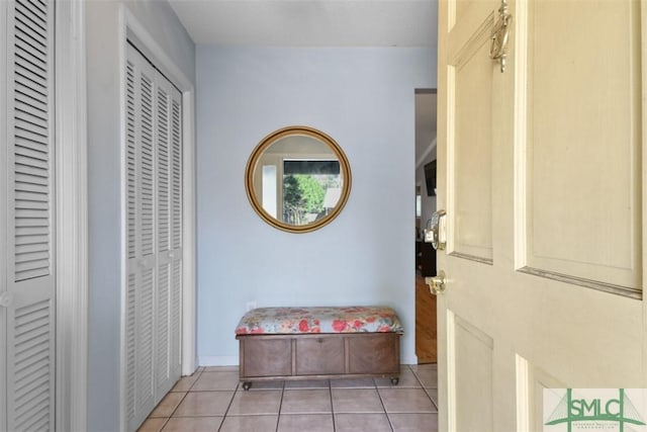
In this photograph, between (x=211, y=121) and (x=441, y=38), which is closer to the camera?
(x=441, y=38)

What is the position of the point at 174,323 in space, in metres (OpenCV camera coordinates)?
(-1.01, 0.73, 2.34)

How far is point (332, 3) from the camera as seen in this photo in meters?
2.12

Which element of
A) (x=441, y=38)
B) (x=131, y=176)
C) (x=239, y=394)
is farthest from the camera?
(x=239, y=394)

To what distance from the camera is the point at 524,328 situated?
0.61m

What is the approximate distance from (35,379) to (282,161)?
6.21ft

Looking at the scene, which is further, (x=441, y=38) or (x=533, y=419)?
(x=441, y=38)

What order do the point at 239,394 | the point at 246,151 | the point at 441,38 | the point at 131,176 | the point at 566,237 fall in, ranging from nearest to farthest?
the point at 566,237 → the point at 441,38 → the point at 131,176 → the point at 239,394 → the point at 246,151

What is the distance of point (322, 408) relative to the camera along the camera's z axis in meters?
2.05

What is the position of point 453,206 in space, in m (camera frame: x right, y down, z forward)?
(0.35, -0.02, 0.94)

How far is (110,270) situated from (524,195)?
1.58 m

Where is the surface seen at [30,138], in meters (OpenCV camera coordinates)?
(-0.96, -0.25, 1.13)

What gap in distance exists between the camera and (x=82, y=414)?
1.29 metres

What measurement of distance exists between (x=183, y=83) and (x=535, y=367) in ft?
8.24

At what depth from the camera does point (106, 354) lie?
1.47 metres

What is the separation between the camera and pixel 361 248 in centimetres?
266

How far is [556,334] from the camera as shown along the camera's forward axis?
0.54m

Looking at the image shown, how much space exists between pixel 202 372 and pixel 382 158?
2085 millimetres

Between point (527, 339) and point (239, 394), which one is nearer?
point (527, 339)

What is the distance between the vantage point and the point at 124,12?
159 cm

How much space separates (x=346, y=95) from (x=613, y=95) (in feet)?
7.66

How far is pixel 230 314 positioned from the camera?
2631 mm

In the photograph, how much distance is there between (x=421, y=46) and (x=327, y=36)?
729 millimetres
